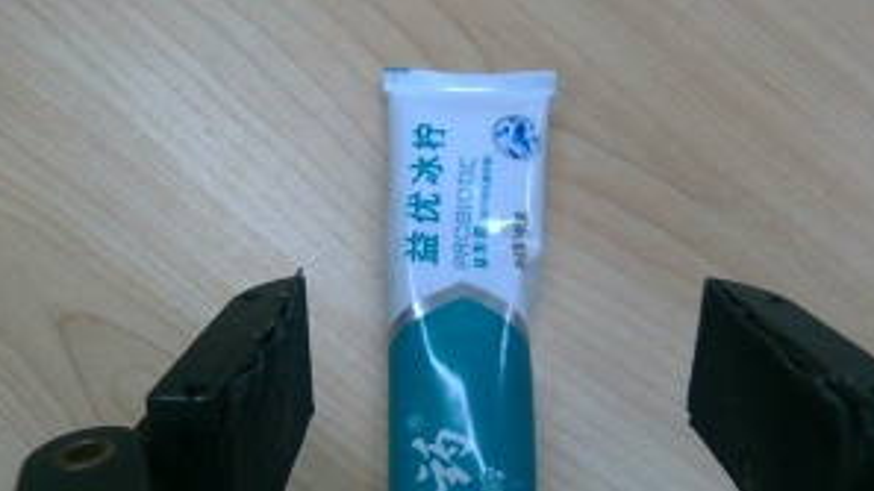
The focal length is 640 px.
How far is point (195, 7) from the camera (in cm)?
18.0
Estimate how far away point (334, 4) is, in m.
0.18
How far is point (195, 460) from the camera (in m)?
0.07
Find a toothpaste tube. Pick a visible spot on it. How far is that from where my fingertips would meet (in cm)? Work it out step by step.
Where the fingertips would meet: at (496, 316), depth ~ 11.2 cm
Toothpaste tube: at (466, 116), depth ~ 16.2 cm
Ahead = object depth - fingertip depth = 16.2 - 11.2 = 5.0 cm
Right of the fingertips ~ -0.4 cm
Down from the fingertips ~ -4.8 cm
Distance = sqrt(ahead**2 + right**2 + down**2) = sqrt(5.0**2 + (-0.4)**2 + (-4.8)**2) = 6.9 cm
